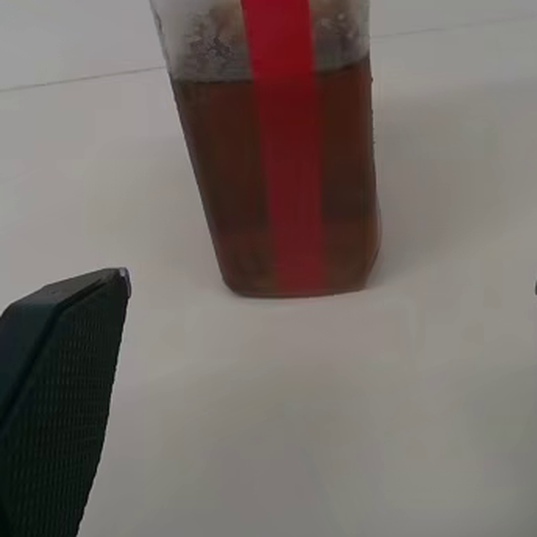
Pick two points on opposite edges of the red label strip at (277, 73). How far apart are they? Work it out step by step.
Physical size ~ 1.3 cm
Edges: (253, 77), (313, 68)
Size in pixels = sqrt((313 - 253)**2 + (77 - 68)**2) = 61 px
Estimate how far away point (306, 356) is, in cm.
14.8
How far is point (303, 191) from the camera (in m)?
0.145
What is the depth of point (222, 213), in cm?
14.9
